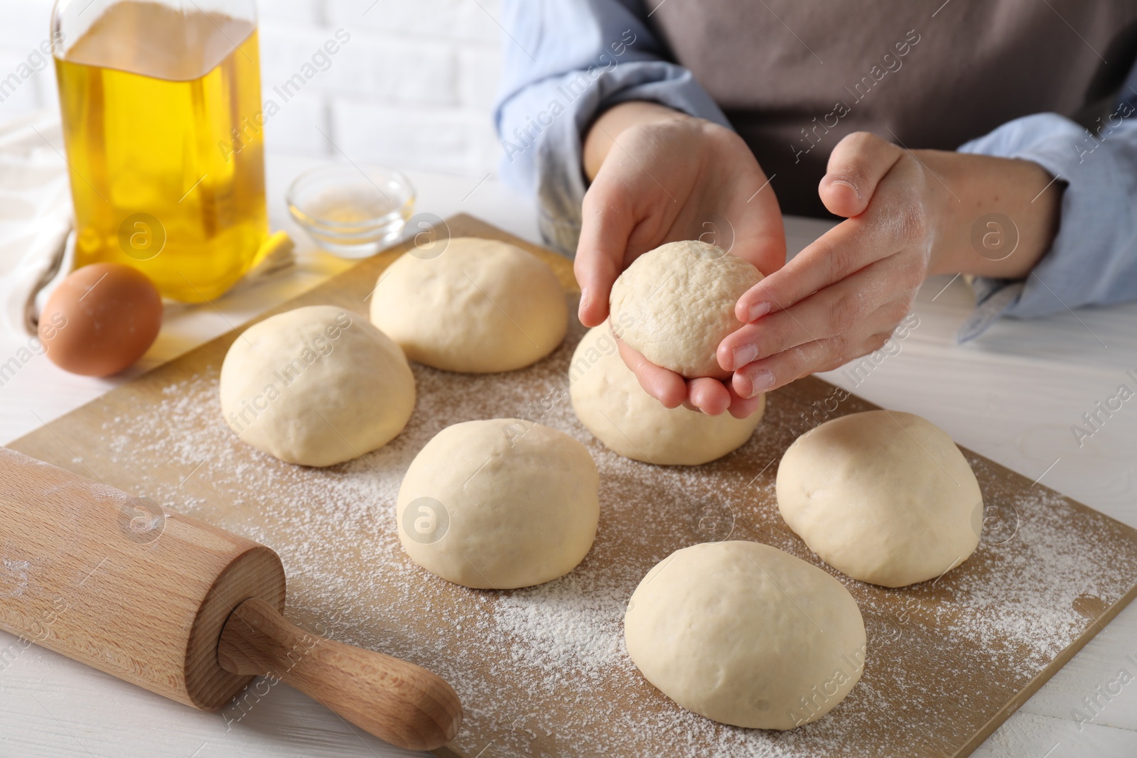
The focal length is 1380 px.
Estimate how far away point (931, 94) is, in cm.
70.0
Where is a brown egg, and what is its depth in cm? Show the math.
Position in the image: (100, 320)
Edge pixels: (47, 352), (153, 286)
Size in pixels = √((153 − 47)² + (352 − 286)²) = 125 px
Real size ≈ 5.6 cm
Distance from the camera = focal length × real size ÷ size in pixels = 1380 × 5.6 ÷ 125 = 61.8 cm
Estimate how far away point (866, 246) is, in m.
0.540
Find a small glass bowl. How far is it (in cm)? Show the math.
Position in the image: (352, 207)
Edge pixels: (286, 201), (413, 210)
Size in pixels = √((413 − 286)² + (210 − 201)²) = 127 px
Real size ≈ 6.8 cm
Distance from the camera = focal length × real size ÷ size in pixels = 1380 × 6.8 ÷ 127 = 73.9 cm
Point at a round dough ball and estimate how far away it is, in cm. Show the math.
Position in the image: (745, 634)
Edge pixels: (629, 607), (863, 661)
Size in pixels = √((863 − 629)² + (661 − 607)²) = 240 px
Real size ≈ 8.8 cm
Distance from the camera = focal length × real size ÷ size in pixels = 1380 × 8.8 ÷ 240 = 50.6 cm
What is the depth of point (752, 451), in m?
0.618
